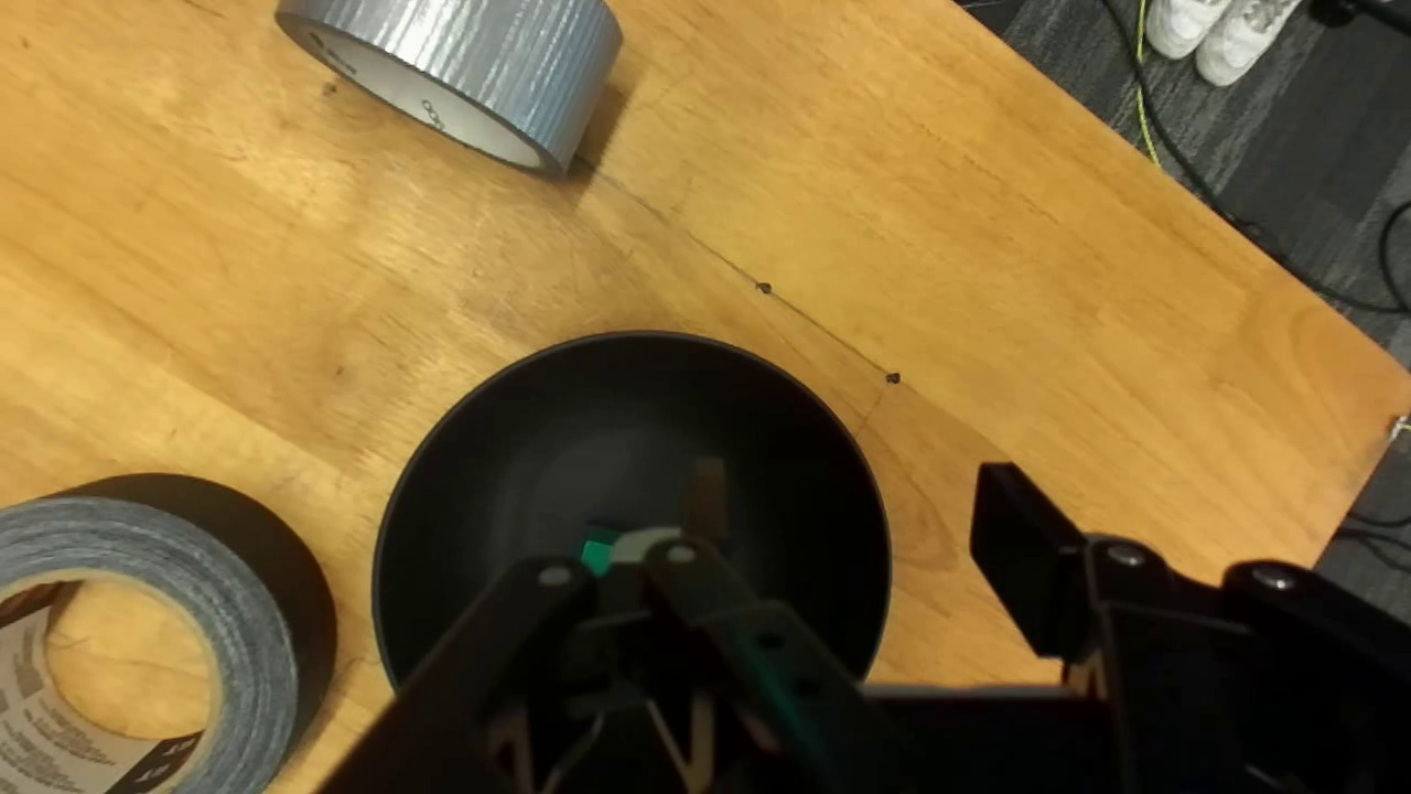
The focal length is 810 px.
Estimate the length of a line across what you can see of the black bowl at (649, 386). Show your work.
Real size ≈ 16.1 cm
Edge pixels: (385, 511), (881, 501)
Size in pixels = √((881 - 385)² + (511 - 501)²) = 496 px
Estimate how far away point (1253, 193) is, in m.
1.362
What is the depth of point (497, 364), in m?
0.320
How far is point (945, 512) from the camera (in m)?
0.355
